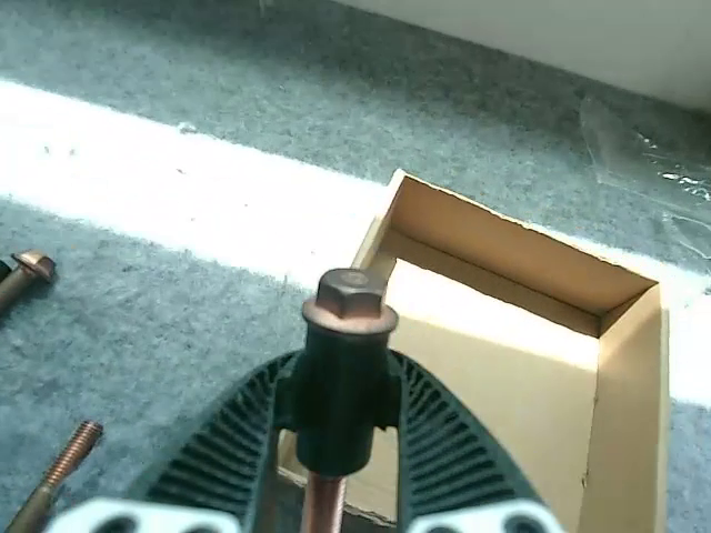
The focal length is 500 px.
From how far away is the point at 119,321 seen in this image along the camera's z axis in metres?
0.241

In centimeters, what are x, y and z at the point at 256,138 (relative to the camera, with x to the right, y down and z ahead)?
(-7.1, -8.1, 31.5)

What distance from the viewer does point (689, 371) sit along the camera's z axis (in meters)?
0.295

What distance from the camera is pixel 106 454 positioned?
0.212 m

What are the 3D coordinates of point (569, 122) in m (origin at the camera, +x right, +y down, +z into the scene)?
(0.154, -0.111, 0.386)

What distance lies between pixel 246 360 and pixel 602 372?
0.622 ft

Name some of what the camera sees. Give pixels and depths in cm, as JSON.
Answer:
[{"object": "cardboard box", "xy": [516, 250], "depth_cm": 27.5}, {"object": "bolt", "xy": [349, 309], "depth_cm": 10.4}, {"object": "black sleeve", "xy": [340, 409], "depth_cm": 10.8}]

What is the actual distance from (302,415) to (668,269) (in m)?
0.305

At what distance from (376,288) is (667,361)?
0.624ft

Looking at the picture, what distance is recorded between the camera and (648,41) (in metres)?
0.388

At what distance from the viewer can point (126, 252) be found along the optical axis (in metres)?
0.259

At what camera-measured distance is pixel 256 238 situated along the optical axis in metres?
0.279

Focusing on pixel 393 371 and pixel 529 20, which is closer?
pixel 393 371

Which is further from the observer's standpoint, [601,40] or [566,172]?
[601,40]

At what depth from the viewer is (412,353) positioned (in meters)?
0.262

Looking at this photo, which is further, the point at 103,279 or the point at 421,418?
the point at 103,279

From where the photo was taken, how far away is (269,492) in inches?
3.43

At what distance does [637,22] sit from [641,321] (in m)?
0.252
